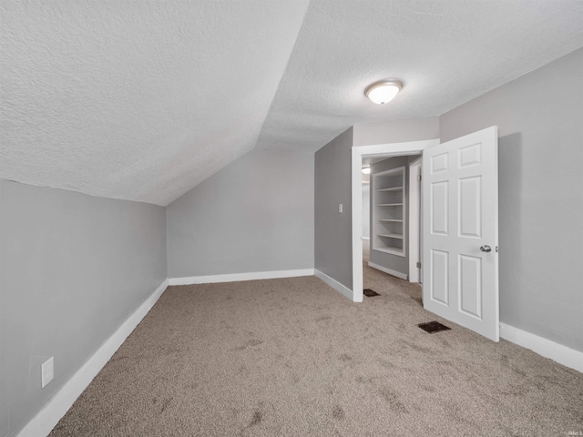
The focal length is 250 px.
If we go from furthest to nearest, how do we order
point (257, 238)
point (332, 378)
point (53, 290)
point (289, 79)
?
point (257, 238) > point (289, 79) > point (332, 378) > point (53, 290)

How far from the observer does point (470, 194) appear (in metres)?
2.37

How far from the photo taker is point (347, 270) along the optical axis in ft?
11.1

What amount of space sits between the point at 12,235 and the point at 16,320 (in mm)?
381

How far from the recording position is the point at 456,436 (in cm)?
124

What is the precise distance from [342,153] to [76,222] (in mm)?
2965

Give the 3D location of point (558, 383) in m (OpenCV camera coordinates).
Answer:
(1.74, 1.08, 1.63)

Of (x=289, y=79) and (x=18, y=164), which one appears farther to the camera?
(x=289, y=79)

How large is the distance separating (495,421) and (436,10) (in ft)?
7.41

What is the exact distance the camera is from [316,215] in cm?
451

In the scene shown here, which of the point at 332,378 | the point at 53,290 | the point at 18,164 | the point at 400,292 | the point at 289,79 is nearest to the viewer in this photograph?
the point at 18,164

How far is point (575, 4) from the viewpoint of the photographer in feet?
4.48

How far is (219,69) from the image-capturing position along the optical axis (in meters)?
1.45

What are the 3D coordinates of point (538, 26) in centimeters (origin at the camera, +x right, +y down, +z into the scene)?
(152, -118, 153)

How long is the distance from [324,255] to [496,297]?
7.68 ft

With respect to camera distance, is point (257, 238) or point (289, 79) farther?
point (257, 238)

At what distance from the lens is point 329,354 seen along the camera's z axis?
1989mm

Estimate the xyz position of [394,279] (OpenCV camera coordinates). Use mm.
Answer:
(1812, 1062, 4375)

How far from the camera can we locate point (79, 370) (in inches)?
61.1

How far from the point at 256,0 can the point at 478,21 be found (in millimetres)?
1319

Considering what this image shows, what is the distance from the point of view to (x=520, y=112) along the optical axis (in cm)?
212

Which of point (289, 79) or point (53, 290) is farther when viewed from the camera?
point (289, 79)

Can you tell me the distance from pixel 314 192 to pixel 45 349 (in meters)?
3.88
